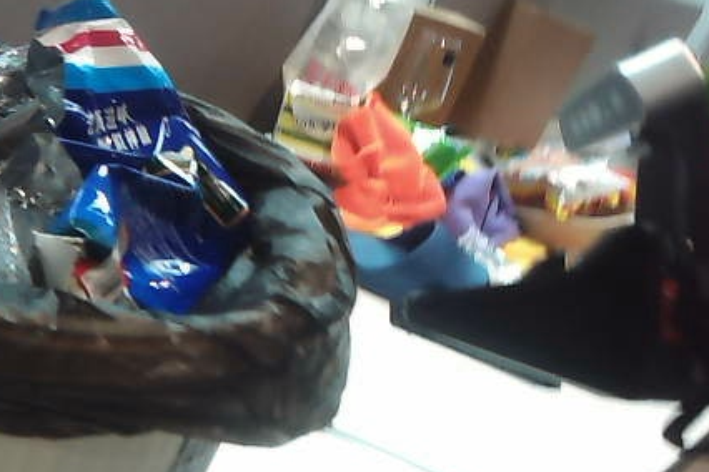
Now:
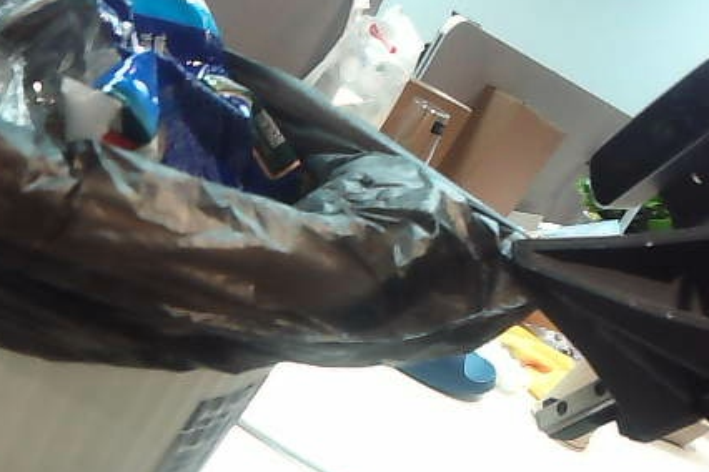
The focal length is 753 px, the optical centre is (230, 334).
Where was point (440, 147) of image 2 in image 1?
[456, 77]
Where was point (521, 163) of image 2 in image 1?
[550, 76]
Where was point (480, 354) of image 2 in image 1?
hidden
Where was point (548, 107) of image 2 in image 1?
[578, 9]
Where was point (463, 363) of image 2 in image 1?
hidden
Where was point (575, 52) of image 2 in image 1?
out of view
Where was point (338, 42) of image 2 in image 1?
out of view
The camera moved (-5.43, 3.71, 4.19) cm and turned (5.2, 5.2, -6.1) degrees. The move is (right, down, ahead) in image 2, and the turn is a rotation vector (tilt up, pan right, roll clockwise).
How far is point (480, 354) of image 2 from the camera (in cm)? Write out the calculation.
Match in image 1: hidden, so can't triangulate
Depth by eye ~ 89.8 cm
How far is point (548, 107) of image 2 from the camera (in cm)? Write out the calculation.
Match in image 1: (578, 9)
Lens distortion: small
Without the rotation = (578, 9) rotated by (-5.2, -5.2, 6.1) degrees = (515, 130)
Disparity in x = 515 - 548 = -33 px
Pixels from centre = 515 - 230 = 285 px
Depth = (focal length * move right - pixels from centre * move ahead) / disparity = (753 * (-5.43) - 285 * 4.19) / (-33) = (-4088.79 - 1194.15) / (-33) = -5282.94 / (-33) = 160.1 cm
